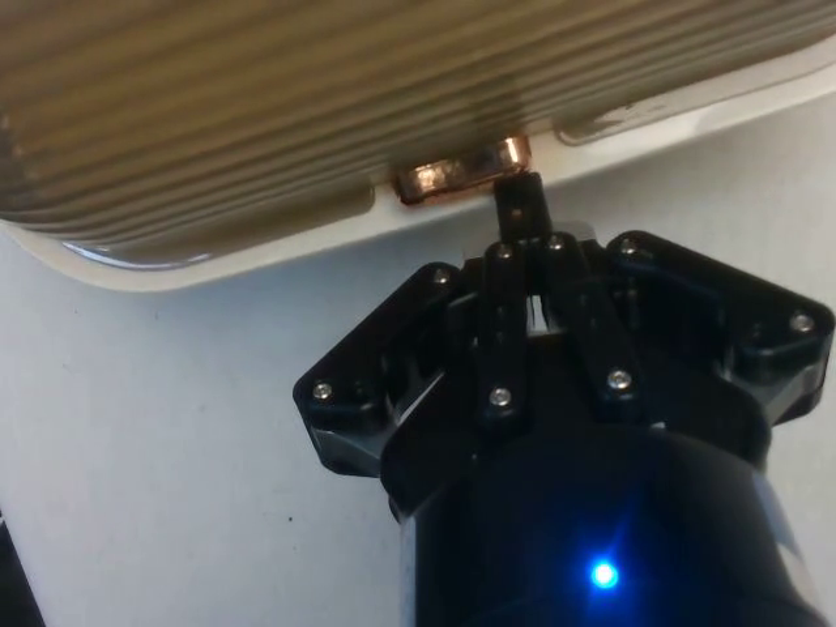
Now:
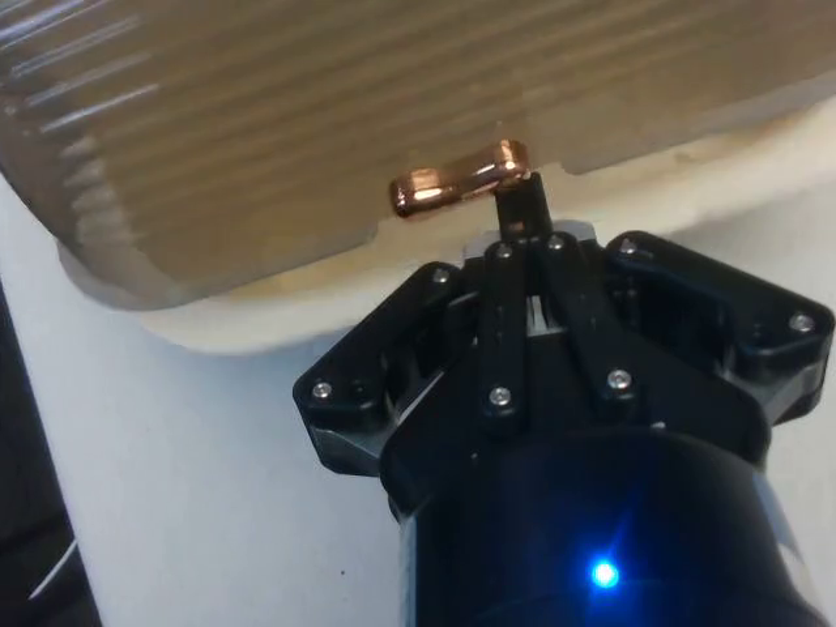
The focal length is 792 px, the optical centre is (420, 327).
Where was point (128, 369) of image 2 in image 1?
[37, 299]
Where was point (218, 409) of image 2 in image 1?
[143, 343]
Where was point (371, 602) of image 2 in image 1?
[323, 551]
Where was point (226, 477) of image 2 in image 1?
[156, 419]
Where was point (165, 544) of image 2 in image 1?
[91, 494]
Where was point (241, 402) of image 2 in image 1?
[168, 335]
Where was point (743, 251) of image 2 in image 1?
[737, 148]
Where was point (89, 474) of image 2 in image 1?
[2, 419]
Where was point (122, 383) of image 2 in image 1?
[31, 316]
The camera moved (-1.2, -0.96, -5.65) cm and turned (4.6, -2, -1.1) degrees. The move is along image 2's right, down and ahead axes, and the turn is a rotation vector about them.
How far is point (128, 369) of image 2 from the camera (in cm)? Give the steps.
Same point in image 1: (37, 299)
Lens distortion: small
Without the rotation = (37, 299) rotated by (-4.6, 2, 1.1) degrees = (71, 356)
Parallax in x = 71 - 128 = -57 px
Pixels from centre = 71 - 420 = -349 px
Depth = (focal length * move right - pixels from centre * move ahead) / parallax = (792 * (-1.2) - (-349) * (-5.65)) / (-57) = (-950.4 - 1971.85) / (-57) = -2922.25 / (-57) = 51.3 cm
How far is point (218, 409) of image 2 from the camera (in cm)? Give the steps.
Same point in image 1: (143, 343)
Lens distortion: small
Without the rotation = (143, 343) rotated by (-4.6, 2, 1.1) degrees = (172, 401)
Parallax in x = 172 - 218 = -46 px
Pixels from centre = 172 - 420 = -248 px
Depth = (focal length * move right - pixels from centre * move ahead) / parallax = (792 * (-1.2) - (-248) * (-5.65)) / (-46) = (-950.4 - 1401.2) / (-46) = -2351.6 / (-46) = 51.1 cm
